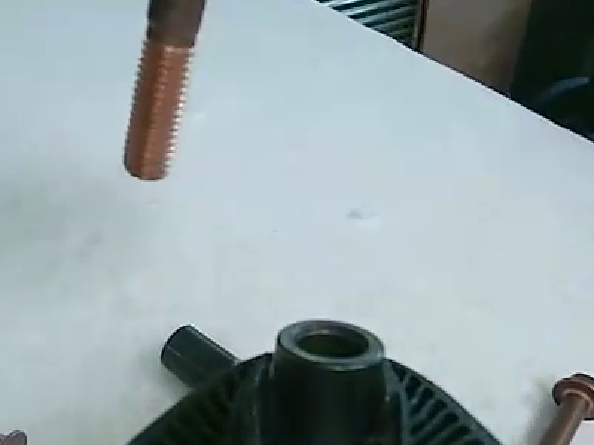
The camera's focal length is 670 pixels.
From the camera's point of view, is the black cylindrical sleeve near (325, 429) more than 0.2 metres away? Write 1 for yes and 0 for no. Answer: 0
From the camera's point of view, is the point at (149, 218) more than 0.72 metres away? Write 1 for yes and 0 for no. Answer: 0
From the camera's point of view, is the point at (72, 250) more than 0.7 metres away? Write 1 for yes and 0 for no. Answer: 0
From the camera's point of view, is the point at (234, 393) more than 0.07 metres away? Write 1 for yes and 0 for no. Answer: 1
